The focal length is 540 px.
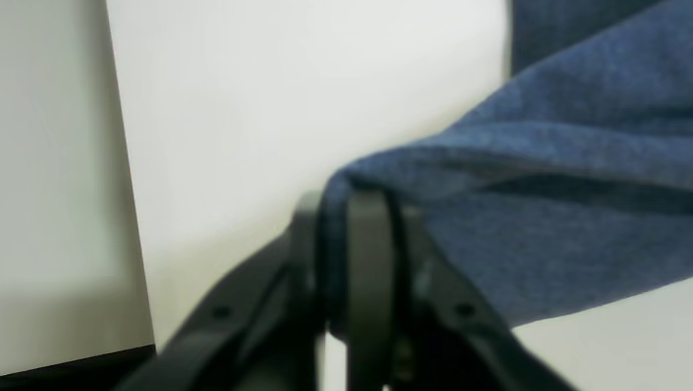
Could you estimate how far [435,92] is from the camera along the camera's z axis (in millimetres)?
269

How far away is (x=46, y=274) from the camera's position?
18.11 inches

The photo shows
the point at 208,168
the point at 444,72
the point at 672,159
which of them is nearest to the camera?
the point at 672,159

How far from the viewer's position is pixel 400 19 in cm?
28.4

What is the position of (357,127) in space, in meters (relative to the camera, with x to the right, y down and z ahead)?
(0.006, -0.036, 0.295)

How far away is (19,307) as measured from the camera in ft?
1.46

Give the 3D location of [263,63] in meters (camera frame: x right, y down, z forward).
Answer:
(-0.051, -0.079, 0.341)

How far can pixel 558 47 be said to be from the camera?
23.3 cm

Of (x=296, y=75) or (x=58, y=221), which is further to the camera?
(x=58, y=221)

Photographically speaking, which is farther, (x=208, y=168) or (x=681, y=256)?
(x=208, y=168)

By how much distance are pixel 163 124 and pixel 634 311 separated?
0.33 m

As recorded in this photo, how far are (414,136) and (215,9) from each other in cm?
18.1

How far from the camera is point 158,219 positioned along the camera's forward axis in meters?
0.40

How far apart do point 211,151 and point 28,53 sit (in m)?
0.22

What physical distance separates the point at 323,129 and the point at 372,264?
22.0 cm

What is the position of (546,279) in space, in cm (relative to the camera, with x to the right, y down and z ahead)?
(7.7, 3.3, 20.3)

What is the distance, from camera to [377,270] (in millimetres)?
95

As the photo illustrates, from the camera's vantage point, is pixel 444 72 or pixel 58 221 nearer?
pixel 444 72

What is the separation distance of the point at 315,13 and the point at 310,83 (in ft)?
0.13

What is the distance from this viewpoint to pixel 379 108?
11.35 inches

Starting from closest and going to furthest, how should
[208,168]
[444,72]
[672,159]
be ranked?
[672,159] < [444,72] < [208,168]

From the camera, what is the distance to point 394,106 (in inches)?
11.13

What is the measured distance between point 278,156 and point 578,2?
17.8cm
